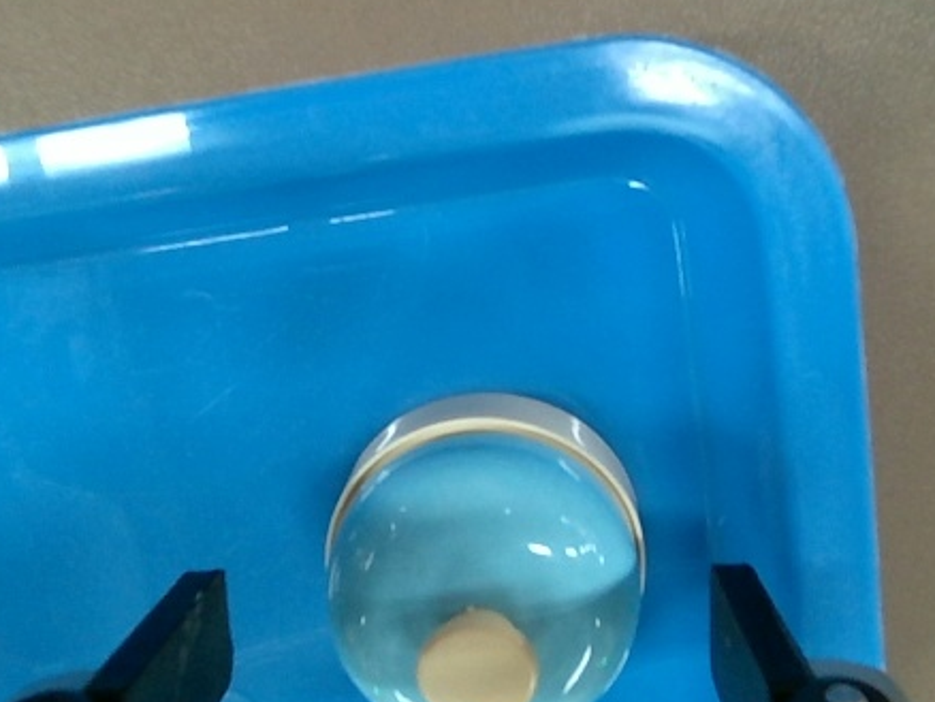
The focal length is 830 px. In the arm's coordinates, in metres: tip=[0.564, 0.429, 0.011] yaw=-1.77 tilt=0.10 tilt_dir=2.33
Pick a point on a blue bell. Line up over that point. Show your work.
Blue bell: at (487, 568)
Where the gripper would land: (469, 583)
Error right in the picture ≈ 0.006 m
Error up in the picture ≈ 0.016 m
Picture right, in the arm's axes = (cos(yaw), sin(yaw)) = (cos(-1.77), sin(-1.77)) = (-0.198, -0.980)
Picture up, in the arm's axes = (-sin(yaw), cos(yaw)) = (0.980, -0.198)
Move = error right × picture right + error up × picture up = 0.006 × (-0.198, -0.980) + 0.016 × (0.980, -0.198) = (0.014, -0.009) m
Target = tip + move = (0.564, 0.429) + (0.014, -0.009) = (0.578, 0.420) m
Length of the move = √(0.014² + (-0.009)²) = 0.017 m
Lined up already (within 0.02 m)? 0.017 < 0.02, so yes
